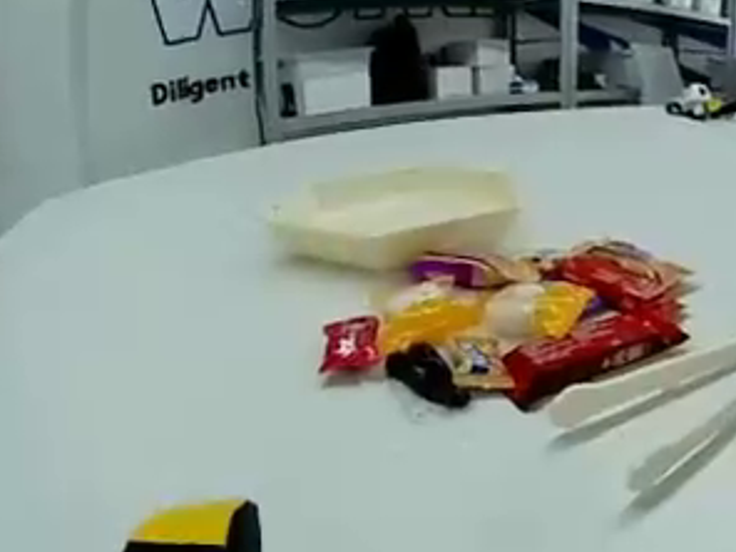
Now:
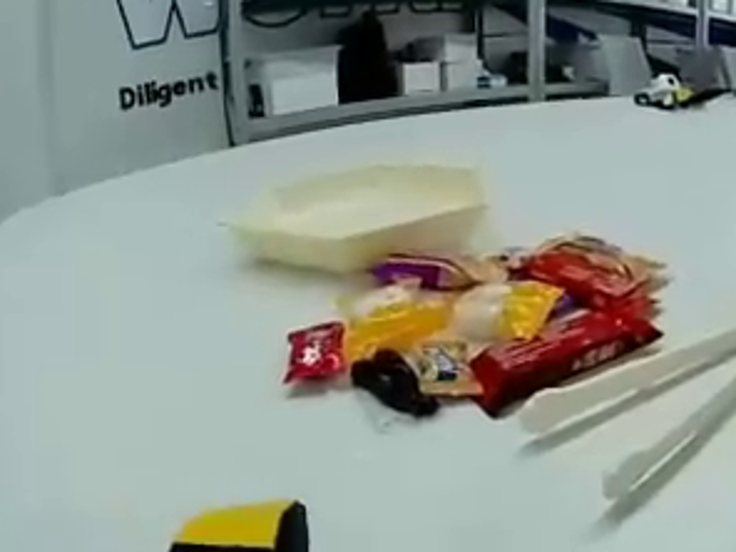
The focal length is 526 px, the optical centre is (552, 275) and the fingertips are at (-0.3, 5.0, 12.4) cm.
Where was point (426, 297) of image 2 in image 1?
[459, 294]
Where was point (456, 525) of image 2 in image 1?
[484, 514]
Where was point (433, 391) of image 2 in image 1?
[466, 384]
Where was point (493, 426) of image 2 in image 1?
[523, 419]
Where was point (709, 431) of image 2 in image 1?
[733, 430]
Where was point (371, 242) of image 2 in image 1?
[406, 241]
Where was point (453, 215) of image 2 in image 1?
[487, 217]
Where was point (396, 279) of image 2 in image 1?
[430, 277]
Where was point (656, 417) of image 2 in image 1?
[681, 415]
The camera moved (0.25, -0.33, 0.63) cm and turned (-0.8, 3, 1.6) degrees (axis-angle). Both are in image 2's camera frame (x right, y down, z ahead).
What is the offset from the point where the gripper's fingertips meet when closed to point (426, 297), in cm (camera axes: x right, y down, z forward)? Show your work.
Match in image 1: (459, 294)
Lens distortion: small
With the camera's turn undone = (459, 294) rotated by (0.8, -3, -1.6) degrees = (431, 290)
Parallax in y = 290 - 297 = -7 px, too small to triangulate
Estimated depth: about 28.4 cm
Right of the camera = (x - centre x) * depth / focal length = (426 - 552) * 28.4 / 526 = -6.8 cm
Down from the camera = (y - centre y) * depth / focal length = (297 - 275) * 28.4 / 526 = 1.2 cm
Offset = (right, down, depth) - fingertips = (-6.8, 1.2, 28.4) - (-0.3, 5.0, 12.4) = (-6.5, -3.8, 16.0) cm
Between the fingers? no
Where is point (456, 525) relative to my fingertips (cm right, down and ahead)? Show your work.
Match in image 1: (484, 514)
Lens distortion: too large to triangulate
Estimated depth: about 15.7 cm
Right of the camera: about -3.2 cm
Down from the camera: about 8.3 cm
Offset = (right, down, depth) - fingertips = (-3.2, 8.3, 15.7) - (-0.3, 5.0, 12.4) = (-2.9, 3.3, 3.3) cm
Between the fingers? no
